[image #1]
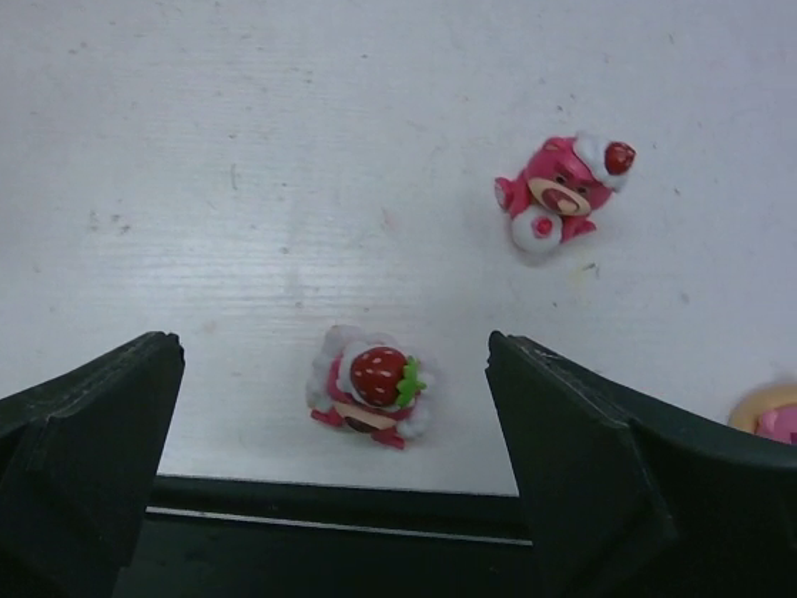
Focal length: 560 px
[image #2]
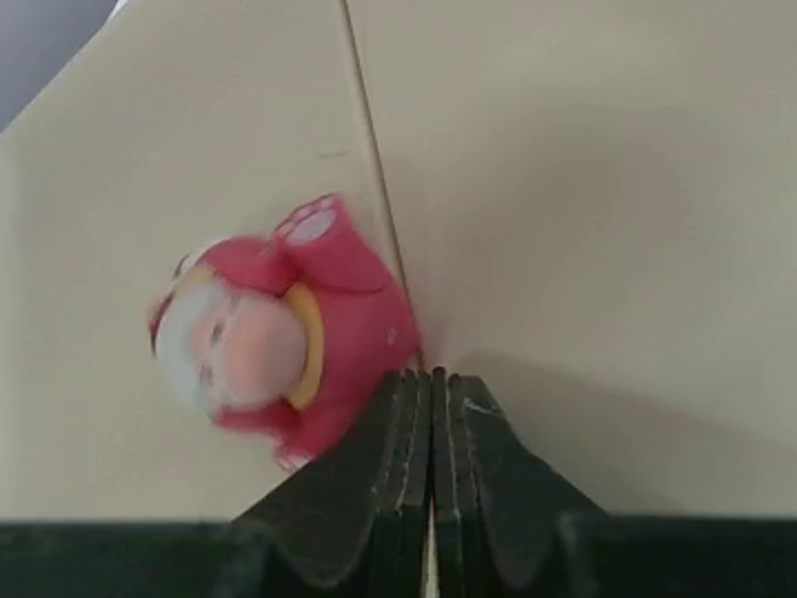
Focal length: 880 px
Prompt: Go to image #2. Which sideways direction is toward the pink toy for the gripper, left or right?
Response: left

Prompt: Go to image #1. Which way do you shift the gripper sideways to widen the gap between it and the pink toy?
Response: left

